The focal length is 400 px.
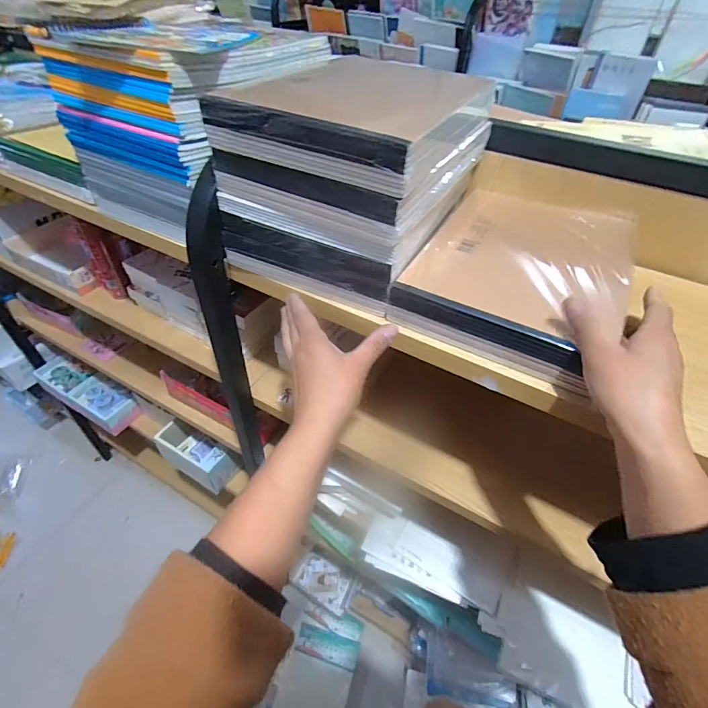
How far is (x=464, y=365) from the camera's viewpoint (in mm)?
398

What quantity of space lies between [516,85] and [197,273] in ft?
4.860

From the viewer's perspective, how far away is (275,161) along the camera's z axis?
0.368 meters

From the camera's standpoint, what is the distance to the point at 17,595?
1203 mm

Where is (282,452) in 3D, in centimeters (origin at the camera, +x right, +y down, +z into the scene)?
(-6.0, 8.2, 33.1)

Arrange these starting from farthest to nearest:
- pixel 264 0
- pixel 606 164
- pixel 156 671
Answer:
pixel 264 0 > pixel 606 164 > pixel 156 671

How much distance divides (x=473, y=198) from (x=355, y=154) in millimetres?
274

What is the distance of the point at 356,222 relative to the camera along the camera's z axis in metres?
0.359

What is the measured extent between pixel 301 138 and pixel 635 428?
1.137 ft

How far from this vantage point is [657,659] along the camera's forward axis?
271 mm

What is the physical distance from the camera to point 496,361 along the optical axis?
384mm

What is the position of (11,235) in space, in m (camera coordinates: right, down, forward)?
(-0.711, -0.246, 0.825)

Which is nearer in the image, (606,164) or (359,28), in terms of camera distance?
(606,164)

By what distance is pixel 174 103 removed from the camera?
384 mm

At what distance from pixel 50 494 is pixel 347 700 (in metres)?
1.173

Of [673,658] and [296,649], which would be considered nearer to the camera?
[673,658]

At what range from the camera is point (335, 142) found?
0.324 m

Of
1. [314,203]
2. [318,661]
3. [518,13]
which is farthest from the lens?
[518,13]

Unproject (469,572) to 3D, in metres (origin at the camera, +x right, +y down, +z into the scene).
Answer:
(0.195, 0.369, 0.671)

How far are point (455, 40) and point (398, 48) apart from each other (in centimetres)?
22.1

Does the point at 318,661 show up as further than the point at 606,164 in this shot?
Yes

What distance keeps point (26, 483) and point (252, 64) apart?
1.622 m

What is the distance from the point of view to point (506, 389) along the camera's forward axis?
1.260 ft
